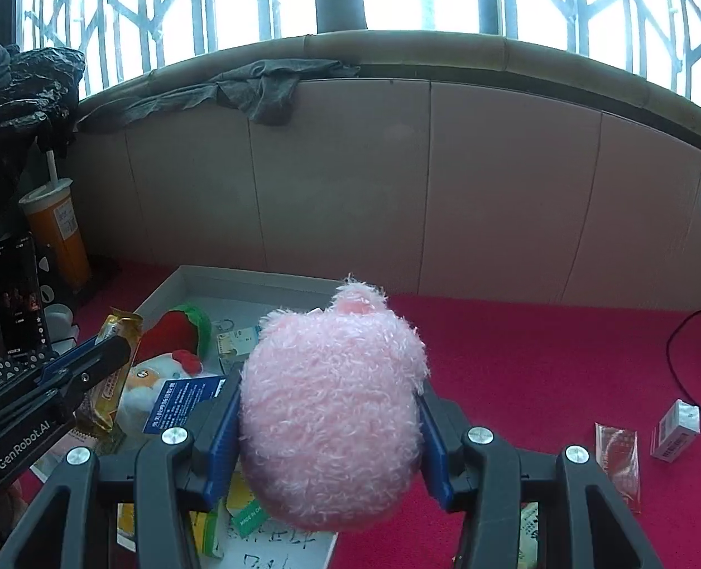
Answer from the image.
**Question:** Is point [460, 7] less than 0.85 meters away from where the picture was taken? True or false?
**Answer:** True.

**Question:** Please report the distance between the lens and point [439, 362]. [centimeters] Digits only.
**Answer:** 33.0

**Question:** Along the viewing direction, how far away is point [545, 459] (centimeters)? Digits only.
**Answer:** 6.8

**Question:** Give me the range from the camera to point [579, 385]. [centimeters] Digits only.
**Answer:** 28.6

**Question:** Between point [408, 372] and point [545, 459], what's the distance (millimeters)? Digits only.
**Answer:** 45

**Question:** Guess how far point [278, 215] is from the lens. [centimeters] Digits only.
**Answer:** 40.2

